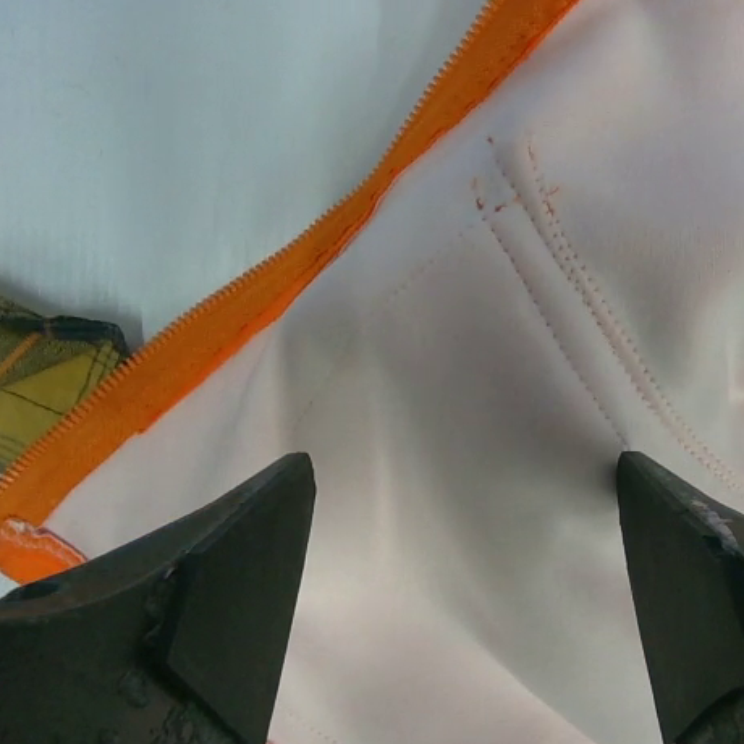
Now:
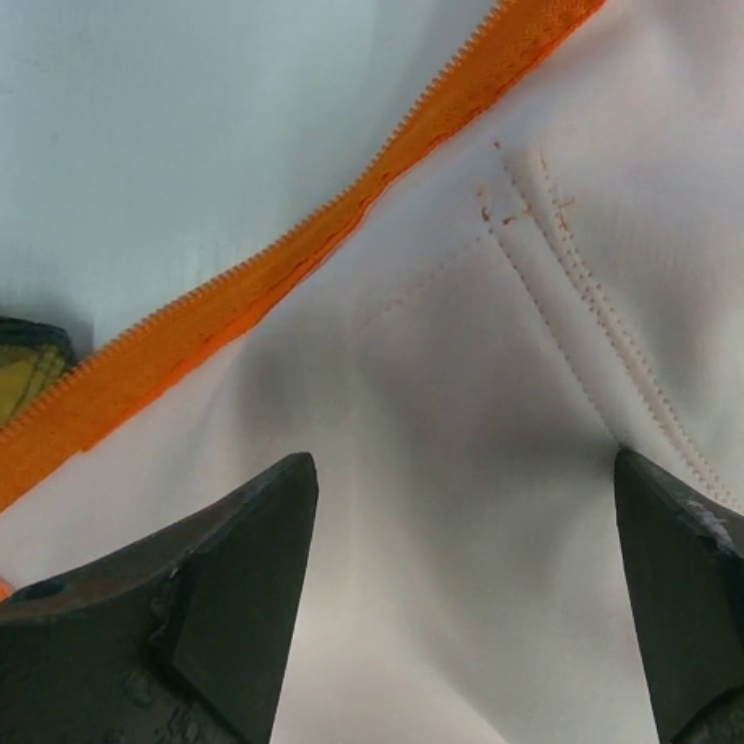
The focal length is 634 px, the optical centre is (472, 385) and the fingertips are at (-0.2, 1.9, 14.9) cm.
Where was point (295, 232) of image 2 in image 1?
[315, 226]
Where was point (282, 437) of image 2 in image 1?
[309, 418]
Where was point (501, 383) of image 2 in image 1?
[503, 357]
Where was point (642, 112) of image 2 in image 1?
[620, 98]
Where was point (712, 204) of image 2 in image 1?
[690, 182]
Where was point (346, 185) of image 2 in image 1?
[361, 179]
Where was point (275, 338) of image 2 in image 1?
[299, 325]
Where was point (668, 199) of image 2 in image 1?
[648, 180]
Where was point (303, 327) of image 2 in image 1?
[322, 314]
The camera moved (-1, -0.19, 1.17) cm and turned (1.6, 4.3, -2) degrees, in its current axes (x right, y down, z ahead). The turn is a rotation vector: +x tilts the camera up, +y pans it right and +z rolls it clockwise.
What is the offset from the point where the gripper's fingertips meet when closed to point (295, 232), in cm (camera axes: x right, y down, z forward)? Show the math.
In image 1: (315, 226)
Lens distortion: small
Corrected for the turn = (315, 226) rotated by (-1.6, -4.3, 2) degrees = (270, 235)
Parallax in x = 270 - 295 = -25 px
Pixels from centre = 270 - 472 = -202 px
Depth = (focal length · move right - pixels from centre · move ahead) / parallax = (634 · (-1) - (-202) · 1.17) / (-25) = (-634 - (-236.34)) / (-25) = -397.66 / (-25) = 15.9 cm
Right of the camera = (x - centre x) · depth / focal length = (295 - 472) · 15.9 / 634 = -4.4 cm
Down from the camera = (y - centre y) · depth / focal length = (232 - 385) · 15.9 / 634 = -3.8 cm
Offset = (right, down, depth) - fingertips = (-4.4, -3.8, 15.9) - (-0.2, 1.9, 14.9) = (-4.2, -5.7, 1.0) cm
Between the fingers? no
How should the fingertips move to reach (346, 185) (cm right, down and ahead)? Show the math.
In image 1: (361, 179)
Lens distortion: small
Corrected for the turn = (361, 179) rotated by (-1.6, -4.3, 2) degrees = (319, 191)
Parallax in x = 319 - 346 = -27 px
Pixels from centre = 319 - 472 = -153 px
Depth = (focal length · move right - pixels from centre · move ahead) / parallax = (634 · (-1) - (-153) · 1.17) / (-27) = (-634 - (-179.01)) / (-27) = -454.99 / (-27) = 16.9 cm
Right of the camera = (x - centre x) · depth / focal length = (346 - 472) · 16.9 / 634 = -3.4 cm
Down from the camera = (y - centre y) · depth / focal length = (185 - 385) · 16.9 / 634 = -5.3 cm
Offset = (right, down, depth) - fingertips = (-3.4, -5.3, 16.9) - (-0.2, 1.9, 14.9) = (-3.2, -7.2, 2.0) cm
Between the fingers? no
